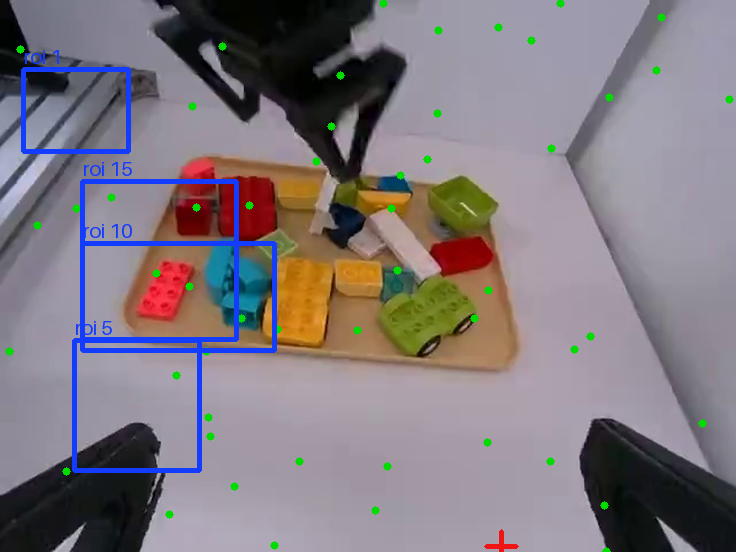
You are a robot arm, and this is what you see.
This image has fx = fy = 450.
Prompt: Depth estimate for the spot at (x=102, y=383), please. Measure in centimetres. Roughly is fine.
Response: 37

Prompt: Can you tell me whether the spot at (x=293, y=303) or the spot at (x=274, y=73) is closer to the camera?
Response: spot at (x=274, y=73)

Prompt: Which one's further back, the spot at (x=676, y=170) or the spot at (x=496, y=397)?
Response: spot at (x=676, y=170)

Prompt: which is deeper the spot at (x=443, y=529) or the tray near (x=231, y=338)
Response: tray near (x=231, y=338)

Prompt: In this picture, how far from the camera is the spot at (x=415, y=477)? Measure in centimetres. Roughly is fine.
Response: 36

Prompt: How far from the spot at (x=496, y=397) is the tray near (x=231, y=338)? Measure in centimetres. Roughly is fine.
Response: 25

